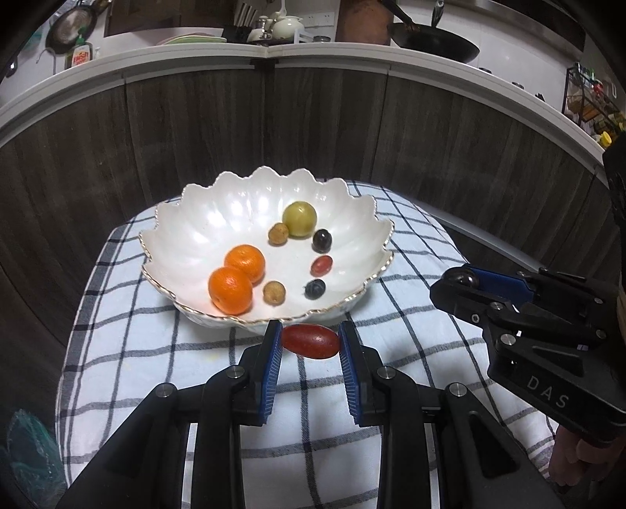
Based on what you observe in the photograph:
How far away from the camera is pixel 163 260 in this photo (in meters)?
0.22

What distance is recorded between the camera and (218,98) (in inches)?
19.17

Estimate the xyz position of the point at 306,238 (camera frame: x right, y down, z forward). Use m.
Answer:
(-0.006, -0.038, 0.324)

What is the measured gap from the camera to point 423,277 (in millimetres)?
289

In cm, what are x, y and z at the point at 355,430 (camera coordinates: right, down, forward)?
(3.6, 12.9, 15.6)

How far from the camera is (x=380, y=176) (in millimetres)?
592

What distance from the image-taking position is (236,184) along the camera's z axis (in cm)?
33.9

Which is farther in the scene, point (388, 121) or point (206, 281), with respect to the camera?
point (388, 121)

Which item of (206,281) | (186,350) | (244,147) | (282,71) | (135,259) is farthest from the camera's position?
(244,147)

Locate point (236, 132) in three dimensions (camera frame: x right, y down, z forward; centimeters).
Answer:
(-21.5, -39.3, 60.5)

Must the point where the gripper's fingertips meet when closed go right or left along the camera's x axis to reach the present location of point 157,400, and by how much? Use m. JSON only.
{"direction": "left", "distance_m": 0.048}

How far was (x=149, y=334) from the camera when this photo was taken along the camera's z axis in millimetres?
198

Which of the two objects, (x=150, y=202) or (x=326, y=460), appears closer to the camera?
(x=326, y=460)

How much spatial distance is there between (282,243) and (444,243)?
25.8cm

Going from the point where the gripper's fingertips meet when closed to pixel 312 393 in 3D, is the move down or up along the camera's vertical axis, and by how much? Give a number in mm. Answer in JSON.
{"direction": "down", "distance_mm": 70}

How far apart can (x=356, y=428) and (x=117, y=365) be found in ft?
0.74

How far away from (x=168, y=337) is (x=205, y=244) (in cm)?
13.8

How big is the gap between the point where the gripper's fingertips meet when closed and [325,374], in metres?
0.09

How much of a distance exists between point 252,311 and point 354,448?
0.513 feet

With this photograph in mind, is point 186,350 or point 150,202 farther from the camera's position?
point 150,202

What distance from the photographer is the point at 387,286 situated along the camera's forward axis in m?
0.28

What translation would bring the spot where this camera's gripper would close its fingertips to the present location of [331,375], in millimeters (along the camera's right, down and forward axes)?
(19, 60, 63)

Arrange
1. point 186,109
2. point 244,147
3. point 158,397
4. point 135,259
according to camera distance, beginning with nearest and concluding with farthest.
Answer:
point 158,397, point 135,259, point 186,109, point 244,147

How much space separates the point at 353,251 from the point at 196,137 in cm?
50.7

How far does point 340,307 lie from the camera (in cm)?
17.4

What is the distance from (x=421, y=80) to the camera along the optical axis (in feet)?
1.25

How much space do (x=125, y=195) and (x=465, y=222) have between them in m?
0.82
